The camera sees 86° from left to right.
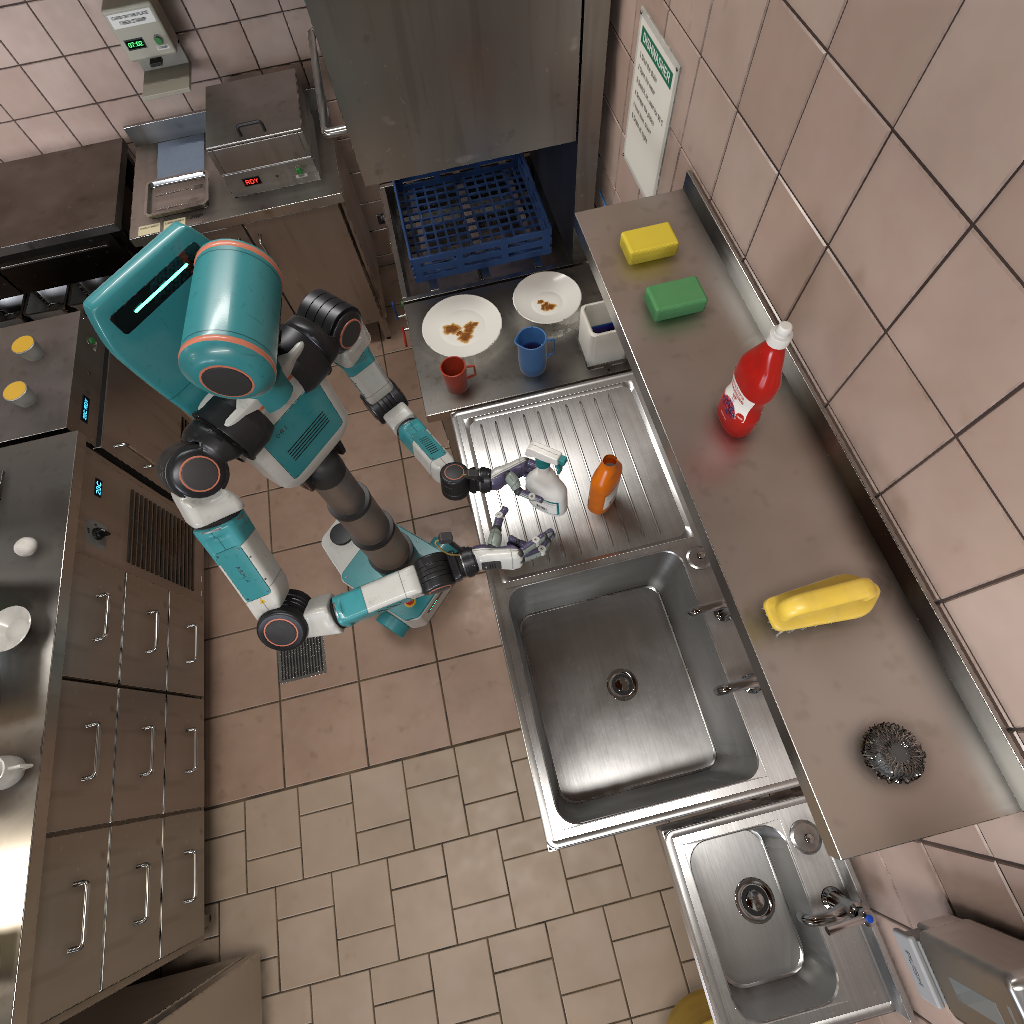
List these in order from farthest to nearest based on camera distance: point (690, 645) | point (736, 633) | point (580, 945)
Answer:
point (580, 945), point (690, 645), point (736, 633)

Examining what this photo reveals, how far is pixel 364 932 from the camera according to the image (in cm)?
191.5

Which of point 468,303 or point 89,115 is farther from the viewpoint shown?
point 89,115

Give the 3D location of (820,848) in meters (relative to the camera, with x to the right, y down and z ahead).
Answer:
(0.682, 0.744, 1.200)

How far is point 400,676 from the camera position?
225.6 centimetres

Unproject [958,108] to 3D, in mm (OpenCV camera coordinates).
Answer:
(462, -418, 563)

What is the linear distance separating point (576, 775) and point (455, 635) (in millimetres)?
922

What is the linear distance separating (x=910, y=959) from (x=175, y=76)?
3304 mm

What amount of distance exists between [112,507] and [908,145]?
2.280 metres

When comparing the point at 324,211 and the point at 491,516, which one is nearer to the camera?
the point at 491,516

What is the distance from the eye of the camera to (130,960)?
1508mm

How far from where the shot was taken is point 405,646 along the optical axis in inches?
90.73

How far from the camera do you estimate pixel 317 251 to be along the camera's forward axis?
7.782ft

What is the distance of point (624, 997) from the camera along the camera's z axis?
1799 mm

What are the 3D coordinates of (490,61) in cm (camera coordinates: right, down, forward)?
(-5.2, -109.4, 131.9)

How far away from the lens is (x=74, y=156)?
229.6cm

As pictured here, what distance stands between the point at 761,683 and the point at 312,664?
197.8 centimetres

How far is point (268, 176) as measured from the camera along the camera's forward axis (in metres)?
2.135

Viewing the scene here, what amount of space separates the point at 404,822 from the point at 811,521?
187.6 cm

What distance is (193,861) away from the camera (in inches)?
71.01

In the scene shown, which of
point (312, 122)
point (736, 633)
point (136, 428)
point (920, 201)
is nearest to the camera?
point (920, 201)

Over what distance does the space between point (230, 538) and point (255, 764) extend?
1.582 m

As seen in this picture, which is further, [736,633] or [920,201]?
[736,633]
